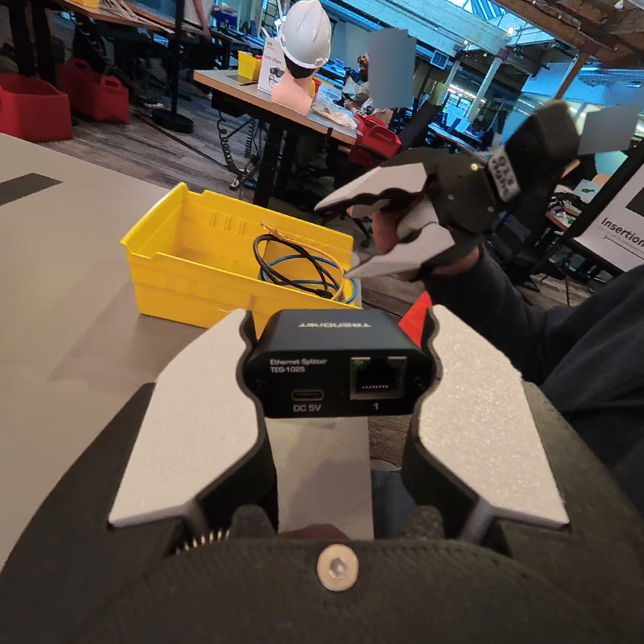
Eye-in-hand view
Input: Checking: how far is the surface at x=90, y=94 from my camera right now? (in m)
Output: 2.783 meters
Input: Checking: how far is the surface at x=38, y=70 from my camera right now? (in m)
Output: 2.675 meters
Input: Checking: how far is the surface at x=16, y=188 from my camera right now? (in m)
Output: 0.569 meters
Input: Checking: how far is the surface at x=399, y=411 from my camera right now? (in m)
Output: 0.099 meters
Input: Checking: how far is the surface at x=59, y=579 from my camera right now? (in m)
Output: 0.052 meters
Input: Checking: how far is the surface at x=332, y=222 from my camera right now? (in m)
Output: 2.877 meters
